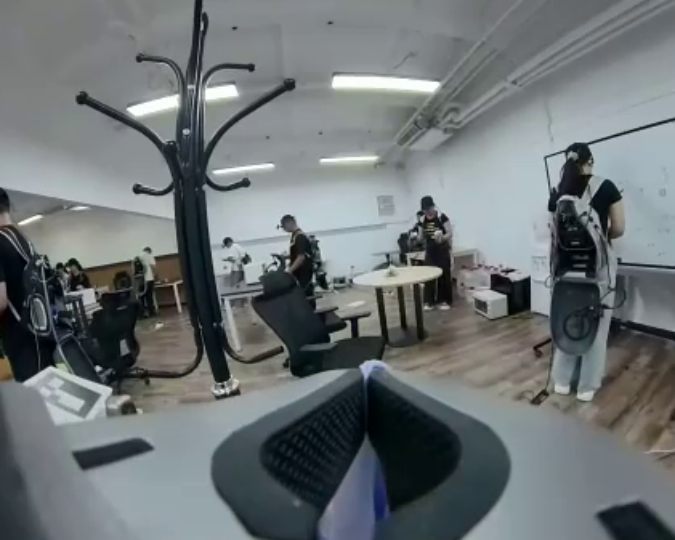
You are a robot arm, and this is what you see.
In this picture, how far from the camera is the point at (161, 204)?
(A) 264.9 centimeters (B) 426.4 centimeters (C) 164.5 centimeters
B
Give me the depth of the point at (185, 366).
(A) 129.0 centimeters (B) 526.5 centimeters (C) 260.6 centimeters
C
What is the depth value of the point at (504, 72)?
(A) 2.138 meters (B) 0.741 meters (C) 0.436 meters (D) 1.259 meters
A
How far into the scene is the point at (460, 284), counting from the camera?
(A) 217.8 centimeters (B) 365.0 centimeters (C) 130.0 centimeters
B
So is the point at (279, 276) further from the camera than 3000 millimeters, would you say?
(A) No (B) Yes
A
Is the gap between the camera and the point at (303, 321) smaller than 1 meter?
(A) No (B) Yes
A
